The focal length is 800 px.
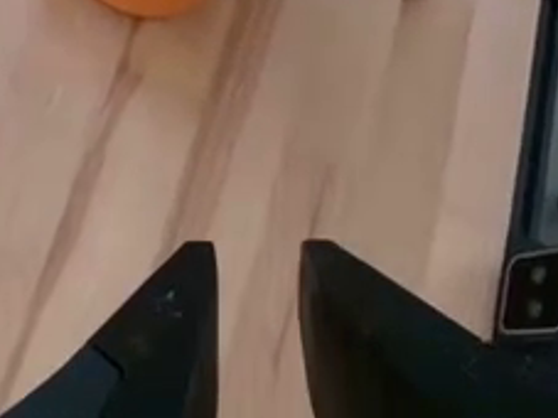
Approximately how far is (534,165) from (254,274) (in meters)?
0.188

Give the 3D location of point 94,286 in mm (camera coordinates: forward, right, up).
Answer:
(359, -84, -35)

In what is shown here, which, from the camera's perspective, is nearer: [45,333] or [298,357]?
[45,333]

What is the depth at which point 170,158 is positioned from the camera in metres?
0.386

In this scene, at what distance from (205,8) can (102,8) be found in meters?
0.055

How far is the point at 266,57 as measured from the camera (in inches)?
16.50

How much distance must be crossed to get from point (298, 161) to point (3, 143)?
5.84 inches

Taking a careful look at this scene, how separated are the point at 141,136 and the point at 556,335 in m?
0.219

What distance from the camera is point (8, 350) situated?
0.339 metres

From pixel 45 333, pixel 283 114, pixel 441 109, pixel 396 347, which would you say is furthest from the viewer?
pixel 441 109

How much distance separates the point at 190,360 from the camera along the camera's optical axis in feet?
0.230

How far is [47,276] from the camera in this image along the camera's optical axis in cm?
35.2

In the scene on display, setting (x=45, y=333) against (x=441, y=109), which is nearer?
(x=45, y=333)

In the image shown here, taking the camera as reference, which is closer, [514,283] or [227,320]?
[227,320]

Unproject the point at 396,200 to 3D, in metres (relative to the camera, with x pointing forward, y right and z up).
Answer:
(0.432, 0.061, 0.005)

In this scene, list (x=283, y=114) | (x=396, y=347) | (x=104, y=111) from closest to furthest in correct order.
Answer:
(x=396, y=347) → (x=104, y=111) → (x=283, y=114)

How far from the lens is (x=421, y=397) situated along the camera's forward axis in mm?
66

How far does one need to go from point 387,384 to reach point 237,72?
35.0cm

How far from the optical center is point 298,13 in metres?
0.433

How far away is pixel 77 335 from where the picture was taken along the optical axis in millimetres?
352

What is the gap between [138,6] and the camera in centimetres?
37.8

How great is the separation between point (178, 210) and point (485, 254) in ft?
0.566

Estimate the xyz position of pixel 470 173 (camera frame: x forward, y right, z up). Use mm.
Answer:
(455, 104, 21)
